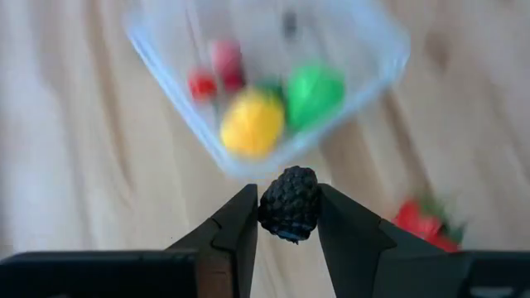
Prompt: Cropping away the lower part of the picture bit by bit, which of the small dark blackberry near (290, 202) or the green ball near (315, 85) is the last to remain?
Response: the green ball

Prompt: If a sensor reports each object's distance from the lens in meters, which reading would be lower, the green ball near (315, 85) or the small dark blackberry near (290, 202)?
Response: the small dark blackberry

